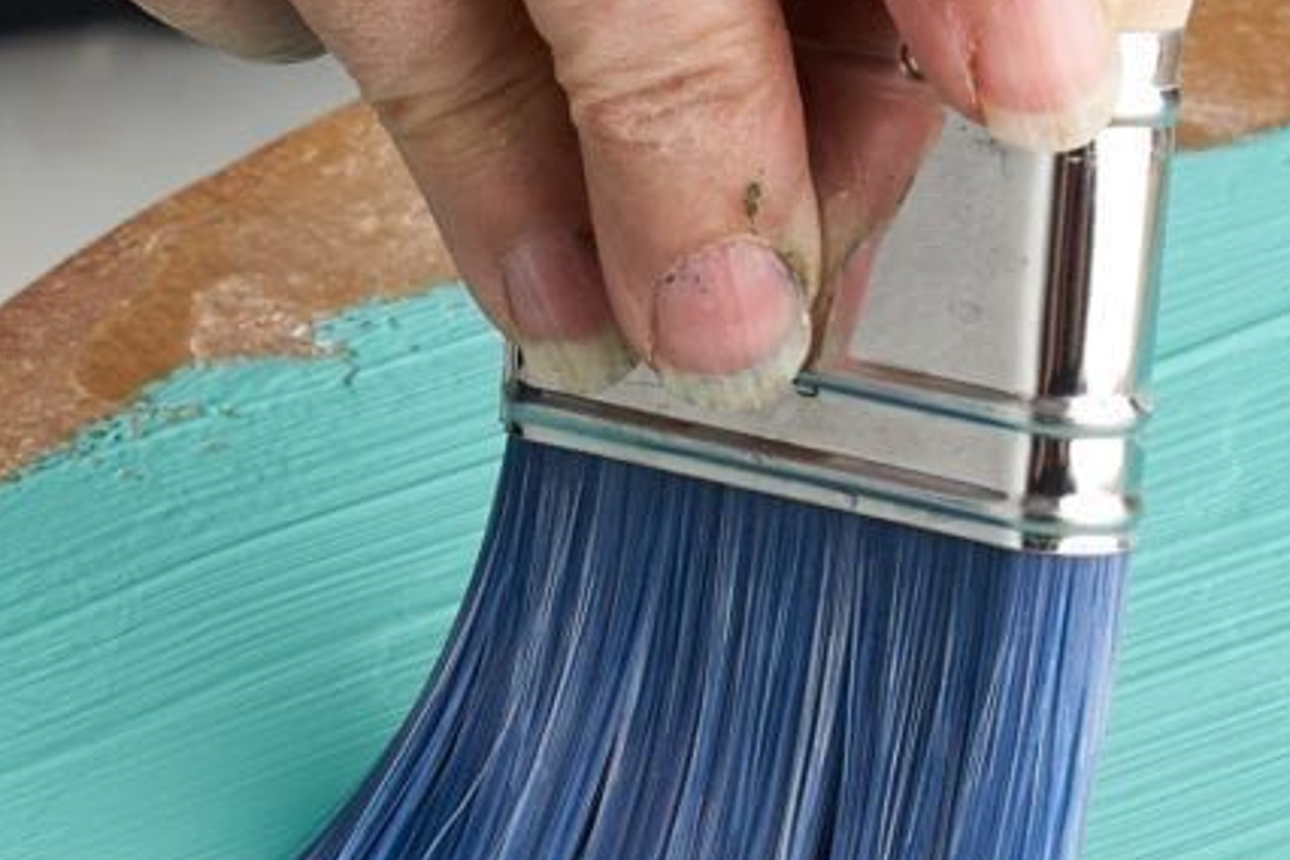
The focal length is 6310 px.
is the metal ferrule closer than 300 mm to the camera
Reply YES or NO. NO
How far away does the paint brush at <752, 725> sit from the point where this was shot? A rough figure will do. 547 mm
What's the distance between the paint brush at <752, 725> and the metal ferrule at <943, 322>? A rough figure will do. 44 mm
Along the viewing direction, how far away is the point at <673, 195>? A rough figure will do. 515 mm
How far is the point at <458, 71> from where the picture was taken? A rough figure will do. 528 mm
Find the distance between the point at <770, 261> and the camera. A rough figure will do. 517 mm
